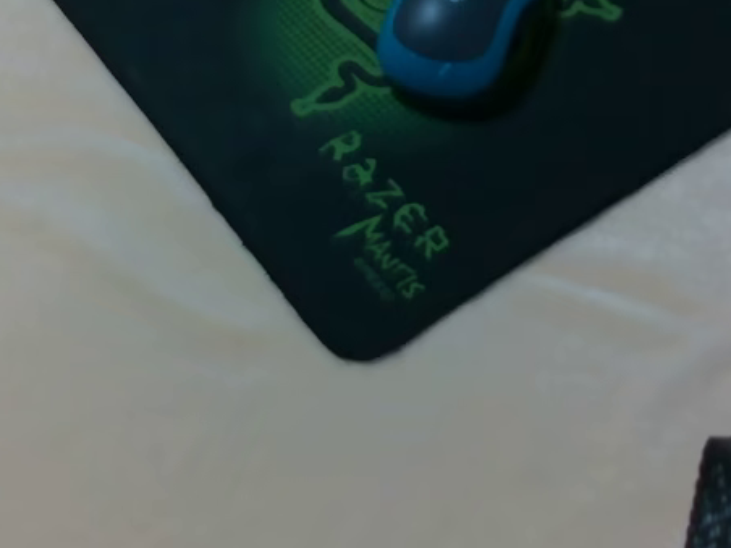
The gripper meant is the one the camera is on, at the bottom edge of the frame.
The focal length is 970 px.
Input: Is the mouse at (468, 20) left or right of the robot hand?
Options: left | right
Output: right
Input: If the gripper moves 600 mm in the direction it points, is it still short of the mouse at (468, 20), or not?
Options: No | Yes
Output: No
